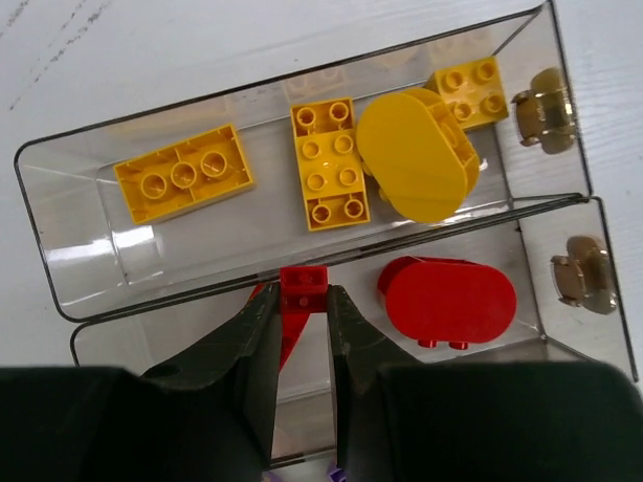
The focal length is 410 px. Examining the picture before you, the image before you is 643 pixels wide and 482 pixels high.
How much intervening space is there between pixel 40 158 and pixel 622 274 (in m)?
0.305

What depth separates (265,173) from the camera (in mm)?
224

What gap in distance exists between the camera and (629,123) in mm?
226

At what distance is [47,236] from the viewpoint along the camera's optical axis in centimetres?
17.9

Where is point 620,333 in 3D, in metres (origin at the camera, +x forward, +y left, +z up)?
(0.175, -0.129, -0.040)

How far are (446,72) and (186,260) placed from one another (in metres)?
0.167

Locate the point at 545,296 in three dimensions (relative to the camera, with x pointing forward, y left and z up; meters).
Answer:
(0.224, -0.123, -0.030)

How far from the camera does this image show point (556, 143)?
0.185 metres

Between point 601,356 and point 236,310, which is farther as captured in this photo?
point 236,310

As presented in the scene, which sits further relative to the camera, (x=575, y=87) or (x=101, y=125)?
(x=575, y=87)

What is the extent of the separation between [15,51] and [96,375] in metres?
0.259

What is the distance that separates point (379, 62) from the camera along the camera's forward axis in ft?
0.656

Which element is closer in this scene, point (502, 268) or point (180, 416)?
point (180, 416)

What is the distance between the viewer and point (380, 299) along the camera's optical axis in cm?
22.9

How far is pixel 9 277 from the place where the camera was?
0.749ft

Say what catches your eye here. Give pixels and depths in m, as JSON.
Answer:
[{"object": "yellow bin", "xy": [87, 226], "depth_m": 0.218}, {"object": "small red brick", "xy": [304, 287], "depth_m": 0.144}]

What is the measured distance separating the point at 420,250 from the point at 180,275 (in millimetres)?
134

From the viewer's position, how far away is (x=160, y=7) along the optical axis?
22.0 centimetres
